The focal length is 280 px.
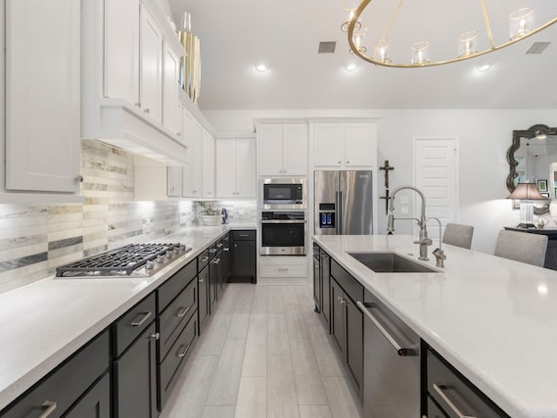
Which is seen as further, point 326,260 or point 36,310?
point 326,260

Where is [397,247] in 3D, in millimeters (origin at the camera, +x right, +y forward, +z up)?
(1006, 2395, -324)

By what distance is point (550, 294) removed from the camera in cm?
118

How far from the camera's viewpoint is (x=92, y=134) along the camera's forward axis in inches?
51.0

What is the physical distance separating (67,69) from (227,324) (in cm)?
251

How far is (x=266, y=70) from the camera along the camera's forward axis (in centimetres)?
416

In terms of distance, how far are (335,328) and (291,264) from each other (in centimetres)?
212

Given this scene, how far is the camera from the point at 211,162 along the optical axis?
4416 mm

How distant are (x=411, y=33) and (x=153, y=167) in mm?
3728

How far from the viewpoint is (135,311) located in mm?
1209

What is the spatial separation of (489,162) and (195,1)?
214 inches

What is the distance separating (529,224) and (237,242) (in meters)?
4.83

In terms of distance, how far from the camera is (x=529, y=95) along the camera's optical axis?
495 cm

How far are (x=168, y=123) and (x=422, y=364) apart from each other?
7.37 ft

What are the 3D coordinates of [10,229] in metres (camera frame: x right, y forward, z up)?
(-1.21, 1.19, -0.09)

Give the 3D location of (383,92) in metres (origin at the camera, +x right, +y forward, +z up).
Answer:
(1.73, 4.69, 1.94)

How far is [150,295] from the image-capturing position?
1.37 meters

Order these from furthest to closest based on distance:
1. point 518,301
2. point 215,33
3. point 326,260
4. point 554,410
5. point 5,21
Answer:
point 215,33 → point 326,260 → point 518,301 → point 5,21 → point 554,410

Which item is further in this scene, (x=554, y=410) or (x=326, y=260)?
(x=326, y=260)

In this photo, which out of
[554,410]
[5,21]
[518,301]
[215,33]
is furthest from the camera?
[215,33]

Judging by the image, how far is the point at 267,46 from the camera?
3.78 meters

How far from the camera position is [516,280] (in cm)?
138

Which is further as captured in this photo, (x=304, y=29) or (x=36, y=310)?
(x=304, y=29)
